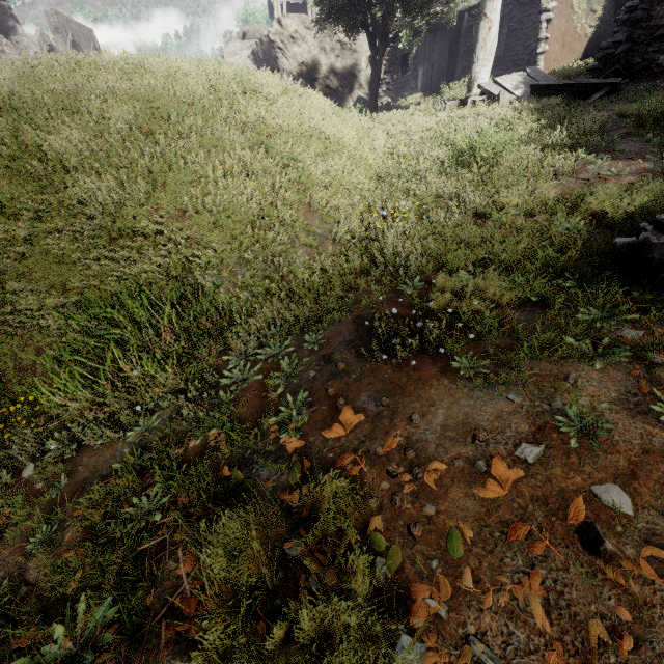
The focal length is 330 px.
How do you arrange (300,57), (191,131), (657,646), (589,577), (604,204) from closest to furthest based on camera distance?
(657,646) → (589,577) → (604,204) → (191,131) → (300,57)

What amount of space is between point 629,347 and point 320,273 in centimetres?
238

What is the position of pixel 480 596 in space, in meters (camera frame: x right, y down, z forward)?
(0.54, 0.96, 1.20)

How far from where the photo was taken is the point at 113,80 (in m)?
4.05

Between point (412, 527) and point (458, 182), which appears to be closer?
point (412, 527)

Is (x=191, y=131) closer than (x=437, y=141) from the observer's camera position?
Yes

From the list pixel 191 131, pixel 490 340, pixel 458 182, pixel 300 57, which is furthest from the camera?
pixel 300 57

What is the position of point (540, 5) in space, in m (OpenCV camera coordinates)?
(6.76, -10.60, 10.78)

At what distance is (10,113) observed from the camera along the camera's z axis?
12.4ft

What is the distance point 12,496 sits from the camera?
2.16 meters

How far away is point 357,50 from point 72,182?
20.7 metres

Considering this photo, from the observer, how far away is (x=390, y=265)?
327 centimetres

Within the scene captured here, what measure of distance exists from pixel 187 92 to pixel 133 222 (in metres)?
2.25

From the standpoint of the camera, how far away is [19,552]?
1907mm

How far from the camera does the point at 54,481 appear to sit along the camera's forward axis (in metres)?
2.26

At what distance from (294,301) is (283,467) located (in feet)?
5.19

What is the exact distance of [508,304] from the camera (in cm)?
235

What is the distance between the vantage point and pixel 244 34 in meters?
20.2

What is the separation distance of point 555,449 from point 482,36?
12113 mm

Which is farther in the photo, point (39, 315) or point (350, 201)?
point (350, 201)

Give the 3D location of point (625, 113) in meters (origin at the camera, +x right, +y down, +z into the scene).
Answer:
(4.43, -3.30, 5.02)

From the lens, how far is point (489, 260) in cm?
277

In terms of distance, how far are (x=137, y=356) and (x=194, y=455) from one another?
3.55 feet
